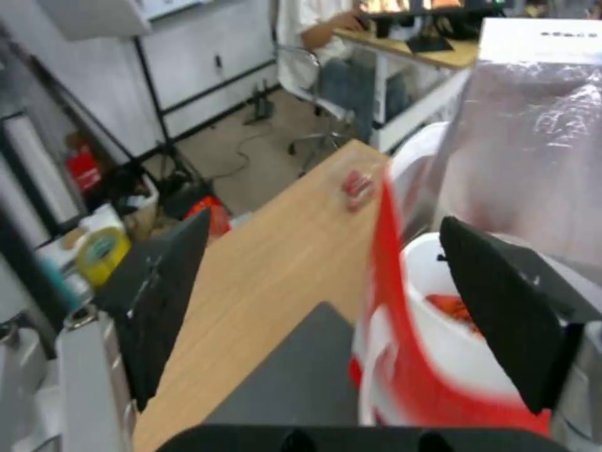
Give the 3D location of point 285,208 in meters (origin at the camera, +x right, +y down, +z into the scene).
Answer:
(-0.036, -0.037, 0.744)

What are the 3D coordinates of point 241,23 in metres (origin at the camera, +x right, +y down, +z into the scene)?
(-0.551, -1.429, 2.825)

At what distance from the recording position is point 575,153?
314 mm

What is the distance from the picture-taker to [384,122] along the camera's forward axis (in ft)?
5.483

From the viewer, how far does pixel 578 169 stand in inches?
12.35

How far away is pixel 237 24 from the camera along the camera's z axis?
2.805 metres

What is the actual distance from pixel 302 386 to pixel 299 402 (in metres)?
0.020

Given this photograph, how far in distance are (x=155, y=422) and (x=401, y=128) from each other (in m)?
1.639

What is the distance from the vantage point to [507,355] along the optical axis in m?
0.095

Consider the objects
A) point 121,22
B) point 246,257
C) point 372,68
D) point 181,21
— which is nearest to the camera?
point 246,257

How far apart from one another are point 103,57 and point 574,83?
104.28 inches

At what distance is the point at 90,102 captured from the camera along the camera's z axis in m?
2.210

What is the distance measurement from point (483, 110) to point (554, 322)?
0.321 metres

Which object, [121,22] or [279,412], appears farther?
[121,22]

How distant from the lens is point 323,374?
47.5cm

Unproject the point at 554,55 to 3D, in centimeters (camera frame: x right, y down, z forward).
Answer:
(25.4, -13.1, 30.5)

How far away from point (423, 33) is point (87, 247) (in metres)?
1.450

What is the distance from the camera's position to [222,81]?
9.444 feet

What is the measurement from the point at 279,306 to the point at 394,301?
38.0 centimetres

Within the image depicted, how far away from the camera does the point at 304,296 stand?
573 mm

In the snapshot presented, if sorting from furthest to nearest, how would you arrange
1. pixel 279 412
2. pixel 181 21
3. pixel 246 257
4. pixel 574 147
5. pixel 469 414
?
pixel 181 21 > pixel 246 257 > pixel 279 412 > pixel 574 147 > pixel 469 414

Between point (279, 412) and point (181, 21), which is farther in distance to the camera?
point (181, 21)
